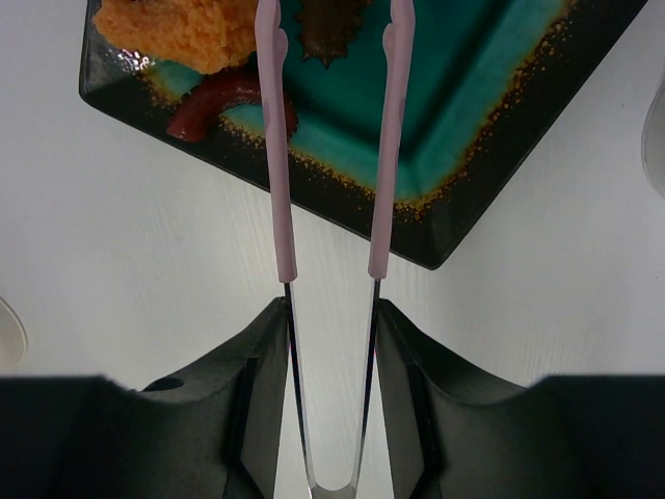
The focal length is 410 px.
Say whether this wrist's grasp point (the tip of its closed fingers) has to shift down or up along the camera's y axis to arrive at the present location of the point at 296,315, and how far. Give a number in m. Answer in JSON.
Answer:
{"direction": "down", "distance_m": 0.023}

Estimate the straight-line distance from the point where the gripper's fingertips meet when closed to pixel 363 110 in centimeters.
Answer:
10.4

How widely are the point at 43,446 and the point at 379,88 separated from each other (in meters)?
0.193

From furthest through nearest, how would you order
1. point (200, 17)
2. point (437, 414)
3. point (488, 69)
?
point (488, 69) > point (200, 17) > point (437, 414)

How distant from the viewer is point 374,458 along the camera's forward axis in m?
0.351

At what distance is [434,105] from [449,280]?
108 millimetres

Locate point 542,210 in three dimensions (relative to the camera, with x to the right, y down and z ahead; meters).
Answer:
(0.114, -0.024, 0.224)

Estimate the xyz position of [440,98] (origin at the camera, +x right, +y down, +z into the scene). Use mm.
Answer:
(49, -74, 193)

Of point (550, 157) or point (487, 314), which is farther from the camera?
point (487, 314)

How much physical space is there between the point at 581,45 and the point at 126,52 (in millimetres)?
202

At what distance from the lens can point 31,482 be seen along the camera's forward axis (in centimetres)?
3.0

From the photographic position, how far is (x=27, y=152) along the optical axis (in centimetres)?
24.2

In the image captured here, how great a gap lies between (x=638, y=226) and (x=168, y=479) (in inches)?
10.16

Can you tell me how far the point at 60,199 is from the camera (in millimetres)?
256

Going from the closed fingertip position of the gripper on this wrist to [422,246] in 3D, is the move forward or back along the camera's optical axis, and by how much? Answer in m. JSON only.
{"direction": "forward", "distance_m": 0.074}

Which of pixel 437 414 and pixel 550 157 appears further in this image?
pixel 550 157

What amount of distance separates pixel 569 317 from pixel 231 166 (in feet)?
0.737

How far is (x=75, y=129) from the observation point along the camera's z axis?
23.1 cm

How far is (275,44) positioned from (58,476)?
11.8 centimetres

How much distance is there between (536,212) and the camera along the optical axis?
0.225 meters

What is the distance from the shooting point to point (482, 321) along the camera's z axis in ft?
0.871

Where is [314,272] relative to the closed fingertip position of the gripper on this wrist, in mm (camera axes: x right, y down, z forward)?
(-13, -7, 113)

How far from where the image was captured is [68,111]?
0.743 ft

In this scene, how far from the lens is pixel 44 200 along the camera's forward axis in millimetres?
258

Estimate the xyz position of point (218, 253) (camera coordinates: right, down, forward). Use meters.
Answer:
(-0.076, -0.001, 0.263)

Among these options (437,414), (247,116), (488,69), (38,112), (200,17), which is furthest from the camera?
(38,112)

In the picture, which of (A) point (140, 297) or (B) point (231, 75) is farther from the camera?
(A) point (140, 297)
